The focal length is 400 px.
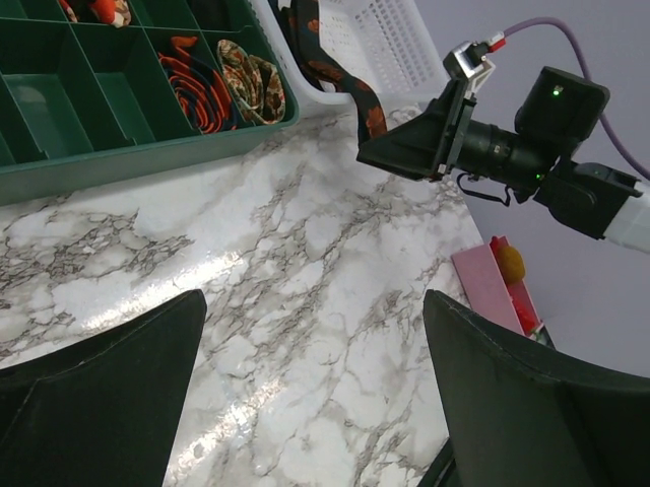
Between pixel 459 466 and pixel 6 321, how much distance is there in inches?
12.48

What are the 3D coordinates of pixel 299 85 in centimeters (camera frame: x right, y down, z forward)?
(-2.9, -16.6, 40.4)

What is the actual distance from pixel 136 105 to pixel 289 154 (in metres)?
0.186

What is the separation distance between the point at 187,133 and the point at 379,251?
312 mm

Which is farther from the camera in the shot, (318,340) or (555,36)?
(555,36)

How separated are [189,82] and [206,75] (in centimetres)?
1.8

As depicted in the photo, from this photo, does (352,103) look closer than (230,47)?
No

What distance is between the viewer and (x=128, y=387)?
93 millimetres

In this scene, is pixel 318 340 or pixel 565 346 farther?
pixel 565 346

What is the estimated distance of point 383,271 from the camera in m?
0.560

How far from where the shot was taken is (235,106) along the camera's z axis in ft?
1.272

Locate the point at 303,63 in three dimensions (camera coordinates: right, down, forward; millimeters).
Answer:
(-32, -240, 514)

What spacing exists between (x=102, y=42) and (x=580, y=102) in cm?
42.2

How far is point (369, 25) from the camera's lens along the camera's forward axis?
689 millimetres

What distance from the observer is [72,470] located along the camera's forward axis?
0.074 metres

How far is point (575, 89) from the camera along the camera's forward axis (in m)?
0.348

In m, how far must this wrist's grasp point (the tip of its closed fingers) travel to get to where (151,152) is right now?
0.233

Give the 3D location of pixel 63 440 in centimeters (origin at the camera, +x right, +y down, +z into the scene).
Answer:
(-4.7, 3.5, 7.0)

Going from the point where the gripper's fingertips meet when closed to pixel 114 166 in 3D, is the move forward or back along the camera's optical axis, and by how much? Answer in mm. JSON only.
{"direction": "forward", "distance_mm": 163}

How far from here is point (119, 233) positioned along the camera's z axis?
348 mm

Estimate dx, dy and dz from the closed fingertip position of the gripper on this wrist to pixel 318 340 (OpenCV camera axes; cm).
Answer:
(-0.4, 8.6, 30.5)

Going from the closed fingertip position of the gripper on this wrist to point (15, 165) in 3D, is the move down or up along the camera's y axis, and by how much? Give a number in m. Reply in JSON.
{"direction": "up", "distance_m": 0.069}

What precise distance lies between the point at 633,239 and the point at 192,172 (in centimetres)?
44.7

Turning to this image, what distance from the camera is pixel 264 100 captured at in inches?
16.77

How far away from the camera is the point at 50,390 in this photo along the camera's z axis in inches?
2.64

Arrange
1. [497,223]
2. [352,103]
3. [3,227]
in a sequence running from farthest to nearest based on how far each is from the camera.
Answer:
[497,223]
[352,103]
[3,227]

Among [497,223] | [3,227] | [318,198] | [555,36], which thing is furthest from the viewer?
[497,223]
